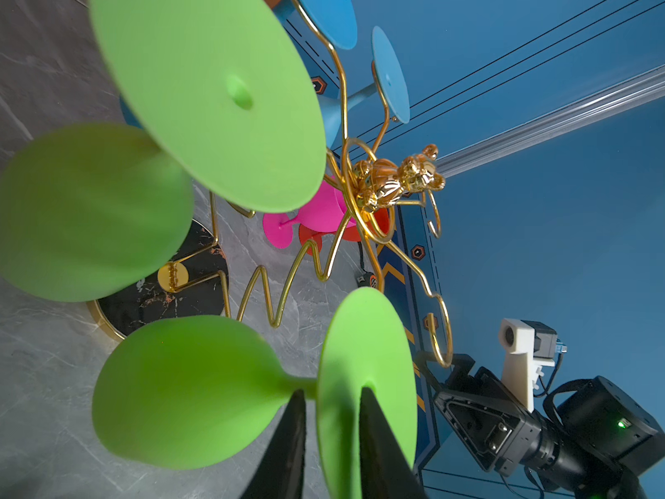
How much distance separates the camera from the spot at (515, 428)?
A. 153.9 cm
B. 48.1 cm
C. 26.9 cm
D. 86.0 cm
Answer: C
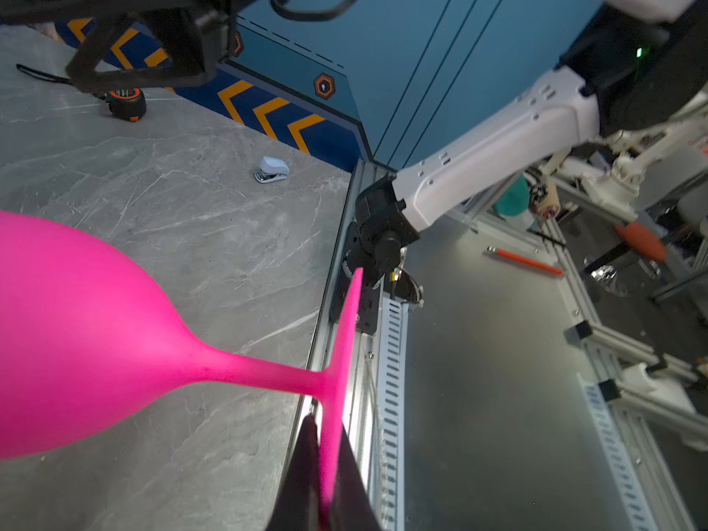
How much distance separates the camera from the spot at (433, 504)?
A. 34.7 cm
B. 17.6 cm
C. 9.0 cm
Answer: A
